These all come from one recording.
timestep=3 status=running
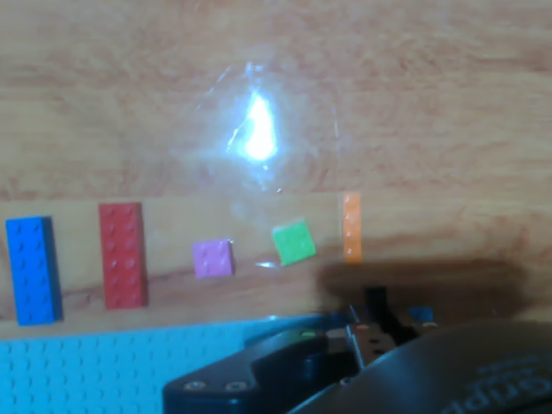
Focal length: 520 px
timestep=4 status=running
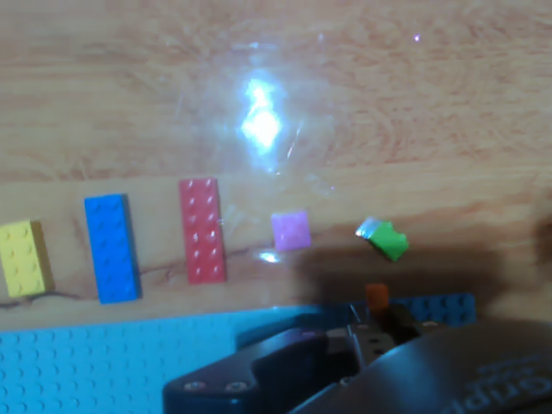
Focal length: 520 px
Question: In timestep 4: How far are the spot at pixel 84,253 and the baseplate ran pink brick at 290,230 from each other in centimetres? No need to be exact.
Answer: 10 cm

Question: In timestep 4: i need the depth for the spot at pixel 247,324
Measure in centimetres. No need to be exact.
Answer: 24 cm

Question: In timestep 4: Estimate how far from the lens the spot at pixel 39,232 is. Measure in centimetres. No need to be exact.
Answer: 24 cm

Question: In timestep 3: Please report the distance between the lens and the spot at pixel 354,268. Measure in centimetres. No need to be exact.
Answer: 24 cm

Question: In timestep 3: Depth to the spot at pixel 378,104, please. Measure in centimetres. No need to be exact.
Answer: 24 cm

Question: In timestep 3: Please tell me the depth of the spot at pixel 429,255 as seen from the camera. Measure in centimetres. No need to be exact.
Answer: 24 cm

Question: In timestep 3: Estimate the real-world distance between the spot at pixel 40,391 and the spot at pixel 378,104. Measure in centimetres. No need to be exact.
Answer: 20 cm

